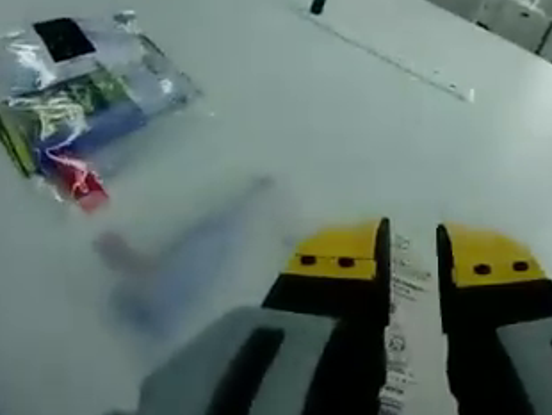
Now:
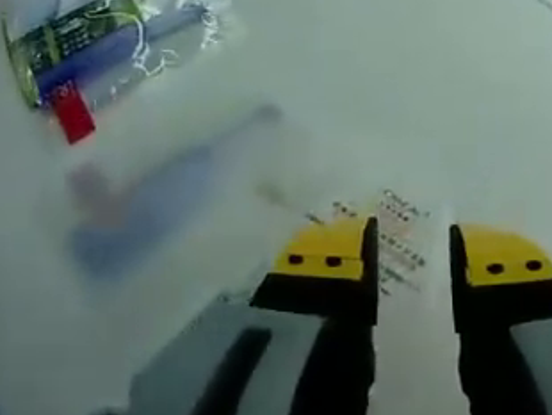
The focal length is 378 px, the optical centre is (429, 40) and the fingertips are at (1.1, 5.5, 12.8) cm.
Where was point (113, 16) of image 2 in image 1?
[100, 94]
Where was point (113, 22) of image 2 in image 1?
[101, 99]
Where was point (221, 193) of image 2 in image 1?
[240, 255]
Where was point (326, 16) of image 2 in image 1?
[285, 107]
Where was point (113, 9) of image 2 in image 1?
[99, 87]
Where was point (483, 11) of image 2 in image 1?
[405, 101]
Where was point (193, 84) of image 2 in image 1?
[185, 162]
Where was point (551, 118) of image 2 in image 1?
[480, 177]
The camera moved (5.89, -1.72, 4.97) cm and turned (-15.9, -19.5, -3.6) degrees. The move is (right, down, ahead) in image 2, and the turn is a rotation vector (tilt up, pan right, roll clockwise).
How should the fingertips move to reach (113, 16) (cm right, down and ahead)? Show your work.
In image 1: (100, 94)
Lens distortion: large, but it mostly cancels out here
Without the rotation = (100, 94) rotated by (15.9, 19.5, 3.6) degrees = (280, -26)
Parallax in x = 280 - 113 = 167 px
Pixels from centre = 280 - 429 = -149 px
Depth = (focal length * move right - pixels from centre * move ahead) / parallax = (378 * 5.89 - (-149) * 4.97) / 167 = (2226.42 - (-740.53)) / 167 = 2966.95 / 167 = 17.8 cm
Right of the camera ~ -20.4 cm
Down from the camera ~ -1.5 cm
Offset = (right, down, depth) - fingertips = (-20.4, -1.5, 17.8) - (1.1, 5.5, 12.8) = (-21.5, -7.0, 5.0) cm
Between the fingers? no
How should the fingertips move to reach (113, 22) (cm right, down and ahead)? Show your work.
In image 1: (101, 99)
Lens distortion: large, but it mostly cancels out here
Without the rotation = (101, 99) rotated by (15.9, 19.5, 3.6) degrees = (281, -22)
Parallax in x = 281 - 113 = 168 px
Pixels from centre = 281 - 429 = -148 px
Depth = (focal length * move right - pixels from centre * move ahead) / parallax = (378 * 5.89 - (-148) * 4.97) / 168 = (2226.42 - (-735.56)) / 168 = 2961.98 / 168 = 17.6 cm
Right of the camera ~ -20.1 cm
Down from the camera ~ -1.1 cm
Offset = (right, down, depth) - fingertips = (-20.1, -1.1, 17.6) - (1.1, 5.5, 12.8) = (-21.2, -6.6, 4.8) cm
Between the fingers? no
